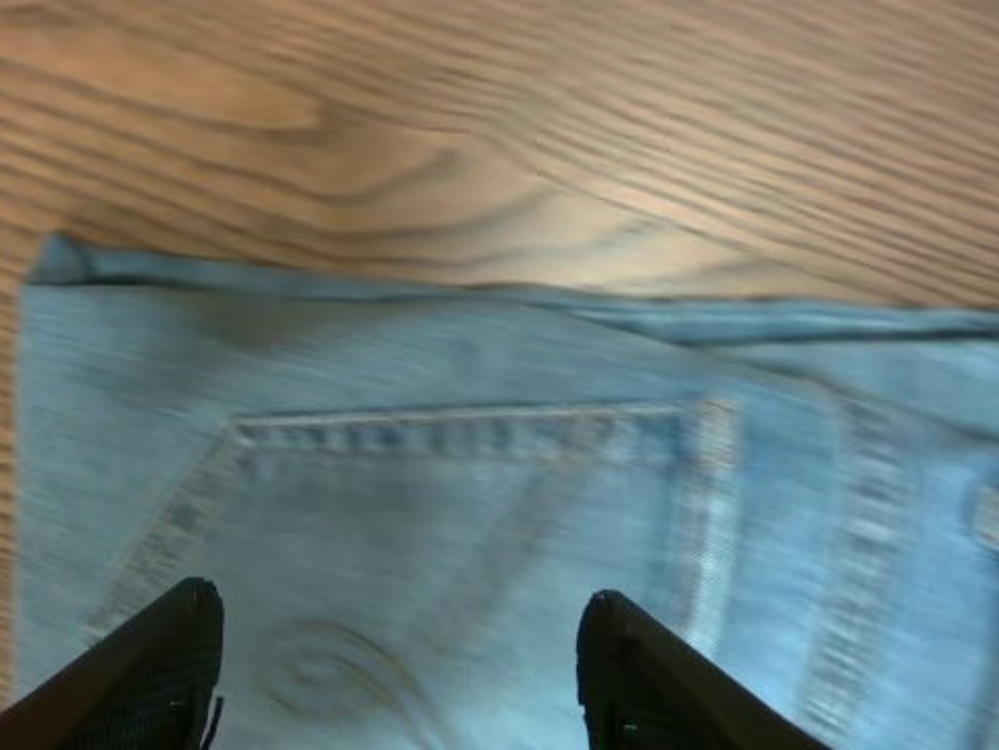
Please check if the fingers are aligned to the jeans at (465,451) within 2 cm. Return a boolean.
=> False
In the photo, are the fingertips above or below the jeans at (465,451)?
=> Below
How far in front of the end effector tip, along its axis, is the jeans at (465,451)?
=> About 10.4 cm
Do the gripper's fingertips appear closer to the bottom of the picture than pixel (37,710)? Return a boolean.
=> False
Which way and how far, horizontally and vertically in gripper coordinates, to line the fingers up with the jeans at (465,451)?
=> Right 1.8 cm and down 3.8 cm
